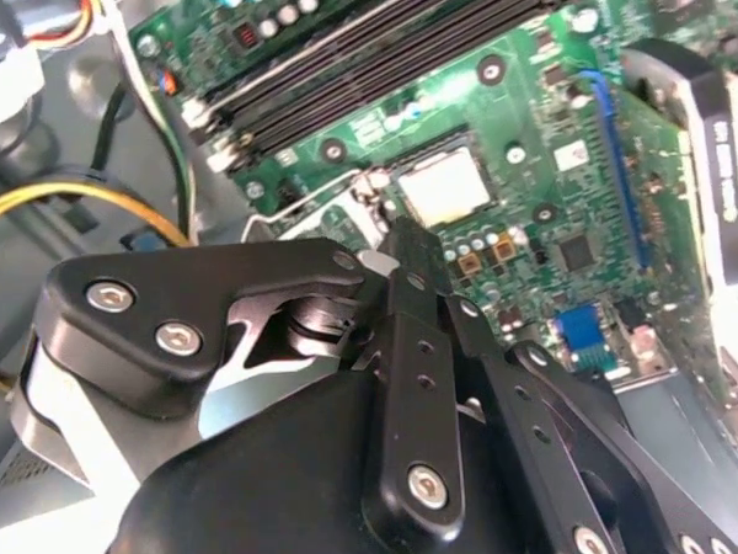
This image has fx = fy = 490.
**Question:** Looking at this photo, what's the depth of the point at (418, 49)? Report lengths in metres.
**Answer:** 0.189 metres

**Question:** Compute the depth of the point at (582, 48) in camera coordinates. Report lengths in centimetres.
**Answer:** 19.1 centimetres

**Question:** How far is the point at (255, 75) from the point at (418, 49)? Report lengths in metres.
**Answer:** 0.064 metres

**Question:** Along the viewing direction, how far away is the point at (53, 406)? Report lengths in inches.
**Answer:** 3.0 inches

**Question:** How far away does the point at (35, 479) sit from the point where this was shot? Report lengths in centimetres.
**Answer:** 16.5 centimetres

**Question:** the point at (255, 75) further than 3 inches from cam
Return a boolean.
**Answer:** true

